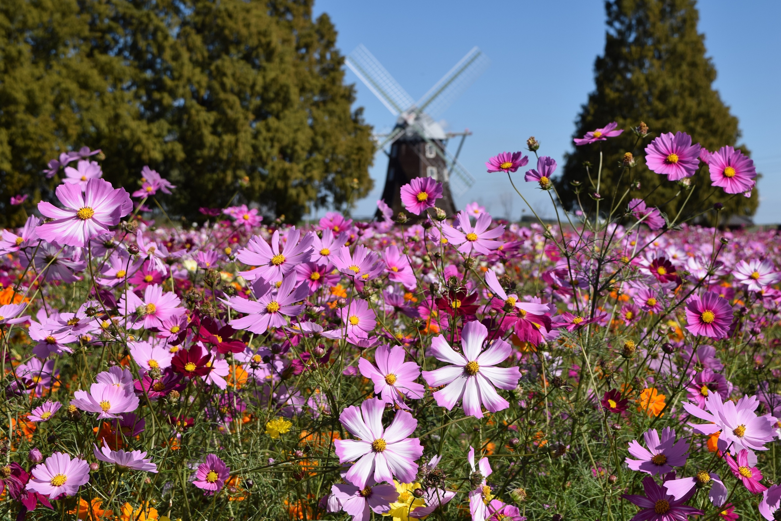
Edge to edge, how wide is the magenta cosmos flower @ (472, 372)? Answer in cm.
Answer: 7.3
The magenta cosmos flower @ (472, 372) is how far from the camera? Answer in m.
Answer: 0.542
